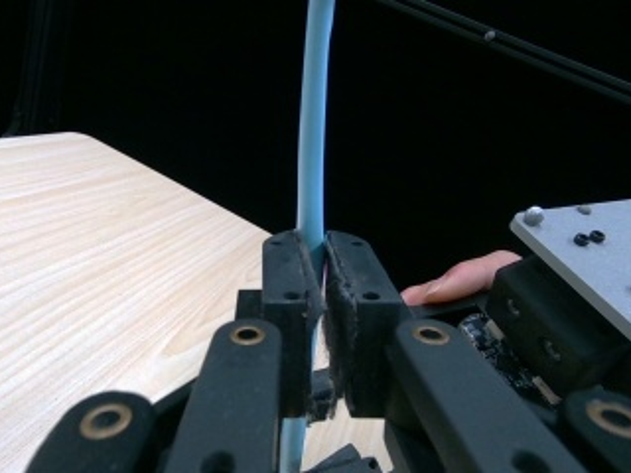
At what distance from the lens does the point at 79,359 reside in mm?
268

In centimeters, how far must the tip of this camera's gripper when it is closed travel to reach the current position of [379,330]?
3.7

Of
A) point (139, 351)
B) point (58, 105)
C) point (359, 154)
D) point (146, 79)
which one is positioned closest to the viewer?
point (139, 351)

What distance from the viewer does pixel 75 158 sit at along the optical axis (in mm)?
516

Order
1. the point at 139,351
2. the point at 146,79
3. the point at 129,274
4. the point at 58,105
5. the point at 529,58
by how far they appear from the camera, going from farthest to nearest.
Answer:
the point at 58,105, the point at 146,79, the point at 529,58, the point at 129,274, the point at 139,351

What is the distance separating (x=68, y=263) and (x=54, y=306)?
2.25 inches

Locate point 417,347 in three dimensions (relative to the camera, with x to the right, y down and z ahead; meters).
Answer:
(0.016, 0.018, 0.069)

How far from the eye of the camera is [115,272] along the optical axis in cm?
35.8

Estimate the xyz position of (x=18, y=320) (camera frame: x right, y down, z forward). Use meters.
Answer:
(-0.201, 0.057, 0.272)

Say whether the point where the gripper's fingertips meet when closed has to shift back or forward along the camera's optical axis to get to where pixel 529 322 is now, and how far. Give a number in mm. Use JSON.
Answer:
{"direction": "forward", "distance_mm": 45}

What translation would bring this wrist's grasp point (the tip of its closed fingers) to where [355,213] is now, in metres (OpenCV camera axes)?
(0.098, -0.064, 0.962)

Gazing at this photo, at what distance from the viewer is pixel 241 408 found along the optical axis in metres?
0.06

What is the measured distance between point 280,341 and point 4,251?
35.2cm

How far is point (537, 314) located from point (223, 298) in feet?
0.95

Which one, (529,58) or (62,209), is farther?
(529,58)

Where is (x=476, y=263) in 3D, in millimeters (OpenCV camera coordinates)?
(71, 12, 197)

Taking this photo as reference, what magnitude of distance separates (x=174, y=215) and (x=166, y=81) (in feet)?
2.69

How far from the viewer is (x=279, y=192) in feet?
3.69

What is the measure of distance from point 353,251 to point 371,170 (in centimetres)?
95.5

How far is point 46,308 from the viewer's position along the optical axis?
291 millimetres

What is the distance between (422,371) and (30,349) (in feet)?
0.93

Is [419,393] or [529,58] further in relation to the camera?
[529,58]

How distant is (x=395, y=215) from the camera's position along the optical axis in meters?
1.05

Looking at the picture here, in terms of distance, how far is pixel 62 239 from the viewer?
367 millimetres

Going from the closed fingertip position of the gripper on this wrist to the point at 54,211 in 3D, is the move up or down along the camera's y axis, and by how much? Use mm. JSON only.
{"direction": "up", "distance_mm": 32}

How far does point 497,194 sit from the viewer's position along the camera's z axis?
97.0cm

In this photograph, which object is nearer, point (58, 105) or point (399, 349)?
point (399, 349)
